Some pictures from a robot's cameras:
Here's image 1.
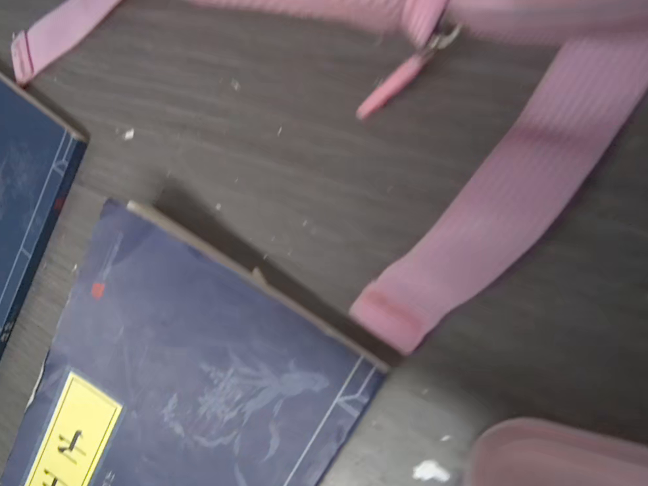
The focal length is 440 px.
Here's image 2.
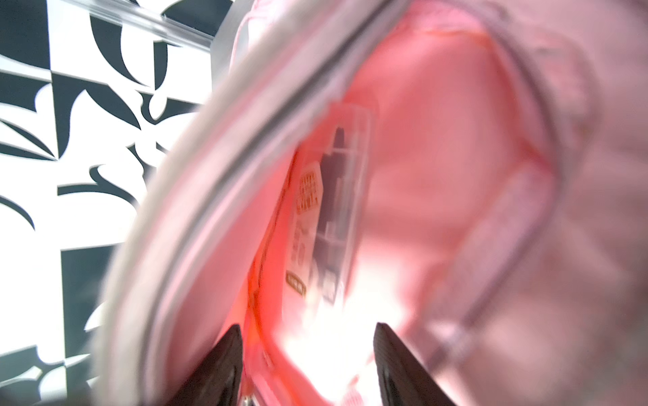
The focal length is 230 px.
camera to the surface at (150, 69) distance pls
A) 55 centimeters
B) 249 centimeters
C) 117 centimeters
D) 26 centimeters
A)
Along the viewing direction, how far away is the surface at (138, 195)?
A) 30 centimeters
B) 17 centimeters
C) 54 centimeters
C)
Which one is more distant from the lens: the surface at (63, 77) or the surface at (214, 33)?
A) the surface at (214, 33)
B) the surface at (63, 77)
A)
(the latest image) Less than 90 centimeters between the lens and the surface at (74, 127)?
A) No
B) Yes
B)
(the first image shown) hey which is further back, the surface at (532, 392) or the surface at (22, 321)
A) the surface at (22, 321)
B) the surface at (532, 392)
A)
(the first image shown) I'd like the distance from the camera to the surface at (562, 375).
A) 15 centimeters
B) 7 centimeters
A)
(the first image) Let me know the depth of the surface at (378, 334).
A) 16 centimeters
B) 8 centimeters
A)
